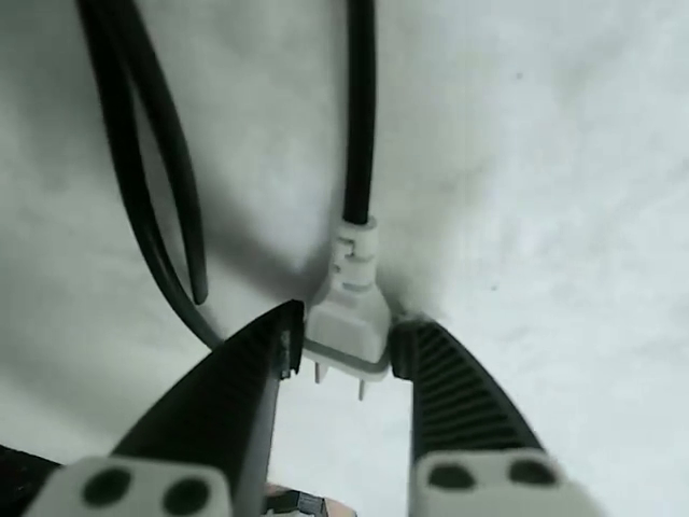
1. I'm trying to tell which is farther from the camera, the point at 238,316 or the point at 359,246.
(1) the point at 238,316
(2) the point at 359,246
(1) the point at 238,316
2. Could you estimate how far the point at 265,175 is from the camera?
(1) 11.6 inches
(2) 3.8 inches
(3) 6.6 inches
(2) 3.8 inches
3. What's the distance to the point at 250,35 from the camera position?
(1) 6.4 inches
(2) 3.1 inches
(2) 3.1 inches
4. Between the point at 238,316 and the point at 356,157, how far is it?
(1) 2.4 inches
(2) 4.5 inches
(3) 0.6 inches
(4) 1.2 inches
(1) 2.4 inches
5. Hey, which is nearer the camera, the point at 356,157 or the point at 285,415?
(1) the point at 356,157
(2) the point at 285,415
(1) the point at 356,157
